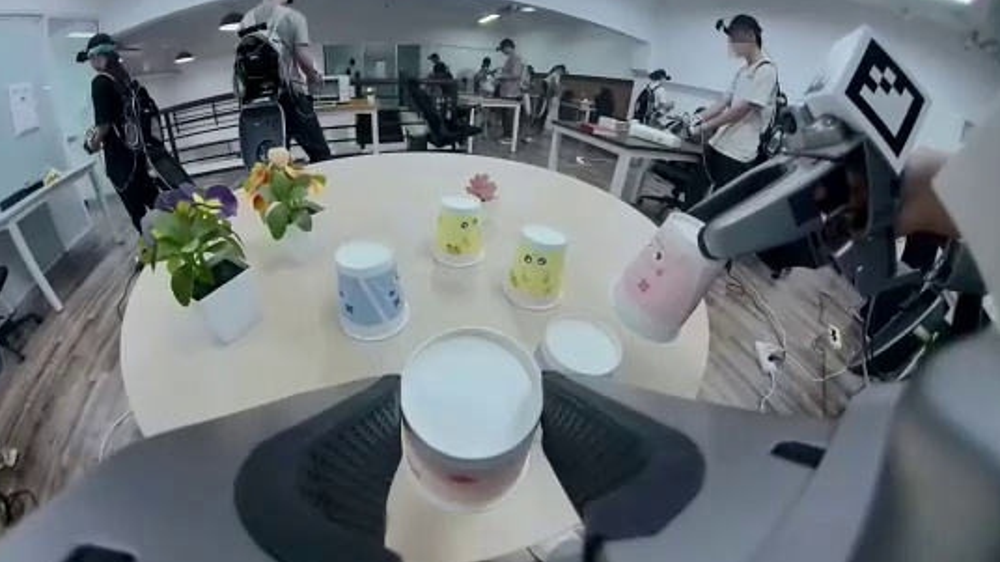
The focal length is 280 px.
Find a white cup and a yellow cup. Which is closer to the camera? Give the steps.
White cup: at (469, 383), depth: about 9.2 cm
Yellow cup: at (458, 238), depth: about 36.1 cm
Comparison: 9.2 < 36.1
Closer: white cup
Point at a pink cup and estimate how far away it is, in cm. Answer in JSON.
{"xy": [668, 277], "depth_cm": 17.0}
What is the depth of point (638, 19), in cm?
360.0
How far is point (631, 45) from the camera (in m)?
4.257
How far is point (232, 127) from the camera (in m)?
2.985
